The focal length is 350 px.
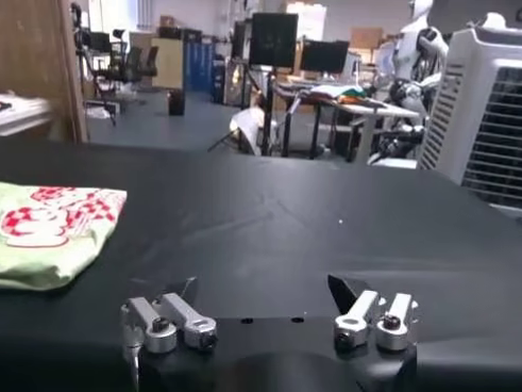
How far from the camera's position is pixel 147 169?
670mm

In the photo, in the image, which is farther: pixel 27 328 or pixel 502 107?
pixel 502 107

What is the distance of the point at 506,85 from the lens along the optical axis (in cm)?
112.7

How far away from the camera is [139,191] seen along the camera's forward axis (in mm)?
576

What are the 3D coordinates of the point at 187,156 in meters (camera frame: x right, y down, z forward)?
(-0.161, -0.084, 0.760)

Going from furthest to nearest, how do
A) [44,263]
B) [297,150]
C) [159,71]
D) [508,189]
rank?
[159,71]
[297,150]
[508,189]
[44,263]

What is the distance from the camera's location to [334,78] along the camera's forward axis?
407.1cm

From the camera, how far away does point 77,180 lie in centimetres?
58.9

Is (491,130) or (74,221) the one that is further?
(491,130)

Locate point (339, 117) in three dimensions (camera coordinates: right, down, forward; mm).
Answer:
(898, -894, 4066)

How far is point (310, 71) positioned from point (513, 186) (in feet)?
10.454

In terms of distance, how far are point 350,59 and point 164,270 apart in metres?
4.760

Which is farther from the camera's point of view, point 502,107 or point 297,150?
point 297,150

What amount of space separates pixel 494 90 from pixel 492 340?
3.508ft

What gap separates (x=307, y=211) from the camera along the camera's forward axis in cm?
56.1

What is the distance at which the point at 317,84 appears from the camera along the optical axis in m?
3.175

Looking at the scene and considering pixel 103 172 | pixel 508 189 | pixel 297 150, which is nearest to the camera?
pixel 103 172

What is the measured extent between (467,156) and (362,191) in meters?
0.760

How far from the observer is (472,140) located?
119.6 cm

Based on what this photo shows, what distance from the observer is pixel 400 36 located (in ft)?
8.991

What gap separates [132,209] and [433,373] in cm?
42.0

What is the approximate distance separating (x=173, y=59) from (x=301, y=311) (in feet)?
24.584

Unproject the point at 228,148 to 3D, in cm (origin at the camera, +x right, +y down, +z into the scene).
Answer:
(-36.5, -51.5, 383.1)
